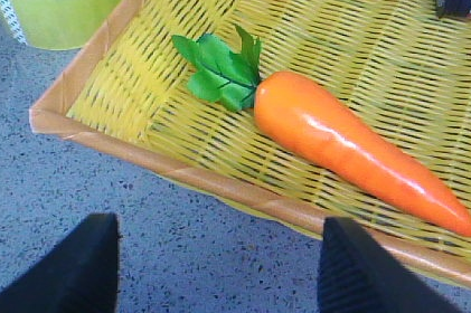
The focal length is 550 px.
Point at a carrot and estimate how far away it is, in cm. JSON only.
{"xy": [299, 114], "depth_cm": 31.0}
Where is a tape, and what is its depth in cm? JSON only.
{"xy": [50, 6], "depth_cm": 37.1}
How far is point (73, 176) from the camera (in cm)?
33.6
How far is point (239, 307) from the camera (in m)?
0.29
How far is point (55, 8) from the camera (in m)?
0.37
